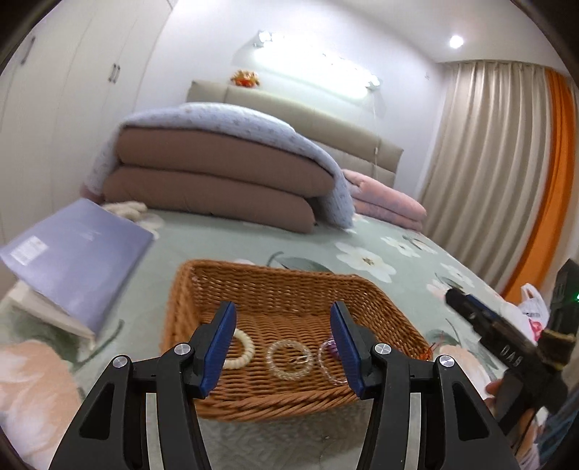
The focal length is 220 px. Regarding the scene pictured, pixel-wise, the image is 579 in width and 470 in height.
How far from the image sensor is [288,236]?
0.603 metres

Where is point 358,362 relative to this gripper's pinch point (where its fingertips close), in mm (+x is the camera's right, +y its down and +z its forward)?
(28, 10, -56)

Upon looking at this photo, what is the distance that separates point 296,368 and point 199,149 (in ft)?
1.670

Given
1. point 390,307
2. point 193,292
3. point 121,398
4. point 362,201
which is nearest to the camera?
point 121,398

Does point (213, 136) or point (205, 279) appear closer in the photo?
point (205, 279)

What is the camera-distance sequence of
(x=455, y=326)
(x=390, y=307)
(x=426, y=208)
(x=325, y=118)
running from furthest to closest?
(x=426, y=208), (x=325, y=118), (x=455, y=326), (x=390, y=307)

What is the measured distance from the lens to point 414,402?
0.203m

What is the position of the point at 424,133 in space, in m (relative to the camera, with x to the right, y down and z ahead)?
(1.505, -1.229, 1.841)

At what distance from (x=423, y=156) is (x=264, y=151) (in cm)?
223.2

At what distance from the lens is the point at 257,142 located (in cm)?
54.2

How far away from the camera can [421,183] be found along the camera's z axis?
6.752 feet

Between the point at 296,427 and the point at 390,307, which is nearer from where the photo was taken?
the point at 296,427

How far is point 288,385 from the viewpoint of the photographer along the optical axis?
0.639ft

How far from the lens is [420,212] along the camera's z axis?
132.7 cm

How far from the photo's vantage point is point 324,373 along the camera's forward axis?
211 mm

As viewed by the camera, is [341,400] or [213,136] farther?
[213,136]

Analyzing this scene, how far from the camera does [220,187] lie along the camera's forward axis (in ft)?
1.763

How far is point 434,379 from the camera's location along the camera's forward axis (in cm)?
6.1

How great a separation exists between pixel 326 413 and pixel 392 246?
77.3 centimetres

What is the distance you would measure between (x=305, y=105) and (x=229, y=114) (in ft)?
4.163

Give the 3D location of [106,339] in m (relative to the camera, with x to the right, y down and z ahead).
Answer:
(-0.197, 0.102, 0.171)

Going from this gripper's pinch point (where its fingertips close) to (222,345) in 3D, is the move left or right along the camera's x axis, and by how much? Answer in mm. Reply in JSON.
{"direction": "left", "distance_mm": 28}

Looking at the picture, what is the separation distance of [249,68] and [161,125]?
1.474m

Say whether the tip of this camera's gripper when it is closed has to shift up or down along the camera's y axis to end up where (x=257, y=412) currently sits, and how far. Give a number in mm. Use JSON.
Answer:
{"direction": "down", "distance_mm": 75}

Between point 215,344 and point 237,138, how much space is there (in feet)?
1.802

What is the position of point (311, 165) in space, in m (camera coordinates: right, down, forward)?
(0.075, -0.234, 0.608)

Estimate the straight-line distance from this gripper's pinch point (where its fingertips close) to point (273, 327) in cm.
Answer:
15.0
